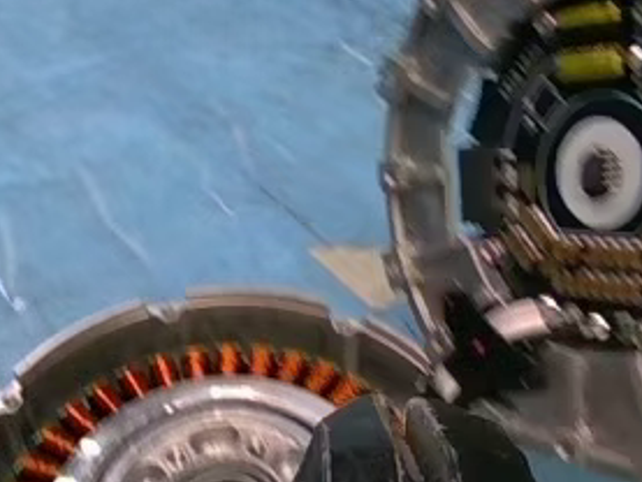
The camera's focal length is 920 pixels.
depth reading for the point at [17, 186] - 261 millimetres
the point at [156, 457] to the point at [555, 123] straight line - 89 millimetres
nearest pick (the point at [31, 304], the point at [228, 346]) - the point at [228, 346]
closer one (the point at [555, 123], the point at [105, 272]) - the point at [555, 123]
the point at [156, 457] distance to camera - 160 millimetres
